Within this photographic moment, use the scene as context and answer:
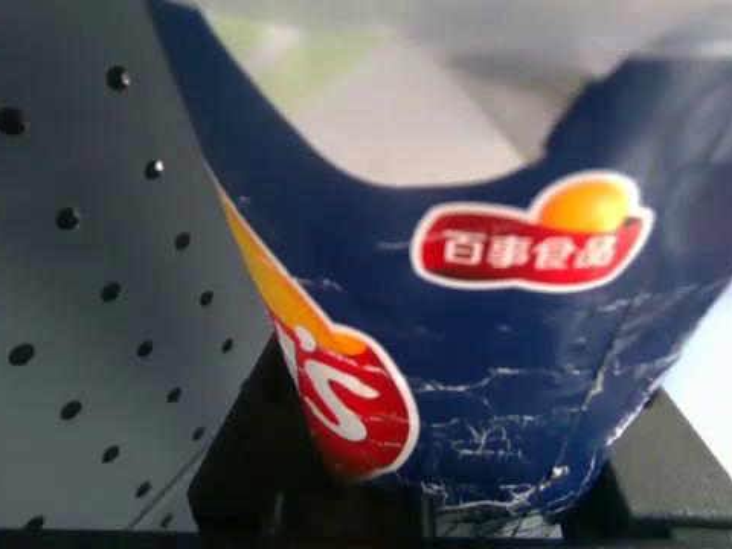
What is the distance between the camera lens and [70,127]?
110 mm

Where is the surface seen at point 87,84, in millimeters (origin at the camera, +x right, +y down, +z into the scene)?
(-59, -40, 110)

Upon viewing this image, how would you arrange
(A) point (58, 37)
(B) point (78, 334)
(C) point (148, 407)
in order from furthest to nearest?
(C) point (148, 407)
(B) point (78, 334)
(A) point (58, 37)

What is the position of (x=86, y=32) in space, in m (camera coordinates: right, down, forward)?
(-0.057, -0.050, 0.106)

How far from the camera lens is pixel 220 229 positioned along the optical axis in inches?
6.20

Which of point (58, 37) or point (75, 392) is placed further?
point (75, 392)

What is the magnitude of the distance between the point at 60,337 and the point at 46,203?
34 mm

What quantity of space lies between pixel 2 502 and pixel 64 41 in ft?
0.359

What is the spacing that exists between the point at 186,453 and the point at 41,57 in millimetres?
132

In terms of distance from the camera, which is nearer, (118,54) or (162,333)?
(118,54)

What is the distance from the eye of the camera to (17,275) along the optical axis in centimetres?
11.2

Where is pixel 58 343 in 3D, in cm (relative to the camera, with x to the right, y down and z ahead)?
(-7.5, 1.7, 12.5)

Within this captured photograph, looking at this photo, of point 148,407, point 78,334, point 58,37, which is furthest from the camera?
point 148,407

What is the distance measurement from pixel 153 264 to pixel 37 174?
0.127ft

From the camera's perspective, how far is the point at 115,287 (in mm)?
134

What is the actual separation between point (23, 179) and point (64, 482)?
0.085m

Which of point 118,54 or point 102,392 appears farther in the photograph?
point 102,392

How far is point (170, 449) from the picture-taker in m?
0.173

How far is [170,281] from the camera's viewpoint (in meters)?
0.148

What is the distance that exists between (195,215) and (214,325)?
41 mm

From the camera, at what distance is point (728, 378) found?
27.2 cm

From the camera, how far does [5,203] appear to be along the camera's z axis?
105mm

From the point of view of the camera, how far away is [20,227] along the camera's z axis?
0.109 m
